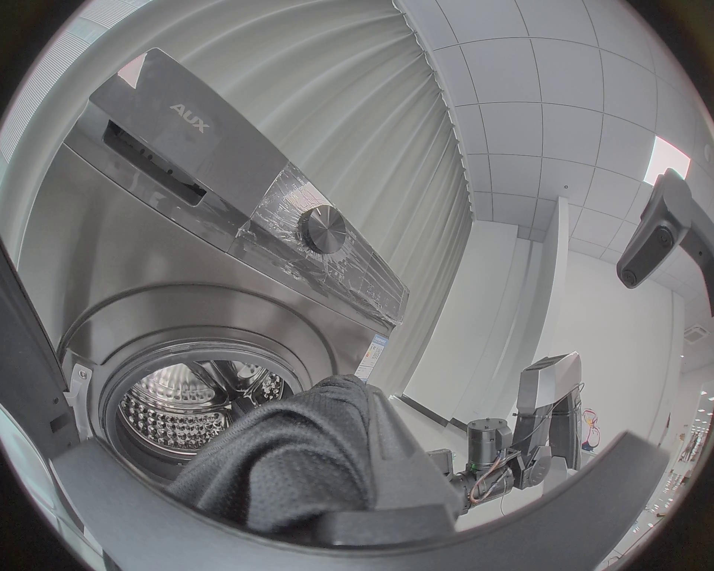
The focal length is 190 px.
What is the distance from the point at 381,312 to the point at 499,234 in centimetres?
305.3

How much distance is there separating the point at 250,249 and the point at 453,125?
2416 mm

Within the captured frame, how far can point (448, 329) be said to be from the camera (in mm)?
2328

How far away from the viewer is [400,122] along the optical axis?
1012 mm

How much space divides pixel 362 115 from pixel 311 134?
1.202 feet

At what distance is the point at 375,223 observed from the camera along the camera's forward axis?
1.087 meters

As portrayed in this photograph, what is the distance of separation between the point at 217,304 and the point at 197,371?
41.6 centimetres

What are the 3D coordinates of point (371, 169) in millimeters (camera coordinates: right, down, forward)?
(86, -629, 957)

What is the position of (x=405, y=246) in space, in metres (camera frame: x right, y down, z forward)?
(0.365, -0.283, 1.386)

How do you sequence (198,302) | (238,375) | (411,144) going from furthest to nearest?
(411,144) → (238,375) → (198,302)

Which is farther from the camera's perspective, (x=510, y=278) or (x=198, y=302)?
(x=510, y=278)

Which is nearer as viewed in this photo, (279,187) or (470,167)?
(279,187)

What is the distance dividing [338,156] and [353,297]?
784 mm

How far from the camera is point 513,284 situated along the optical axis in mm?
2127

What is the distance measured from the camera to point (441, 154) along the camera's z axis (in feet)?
4.864

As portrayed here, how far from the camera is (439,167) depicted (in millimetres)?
1511

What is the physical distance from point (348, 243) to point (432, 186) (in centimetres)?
158.5

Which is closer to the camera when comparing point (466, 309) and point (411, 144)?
point (411, 144)

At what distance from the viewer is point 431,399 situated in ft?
6.742

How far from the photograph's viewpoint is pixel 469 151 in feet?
5.667

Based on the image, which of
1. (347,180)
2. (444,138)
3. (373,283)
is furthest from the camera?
(444,138)

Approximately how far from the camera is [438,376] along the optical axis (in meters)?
2.147

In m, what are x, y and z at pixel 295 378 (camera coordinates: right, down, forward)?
(-0.093, 0.146, 0.273)
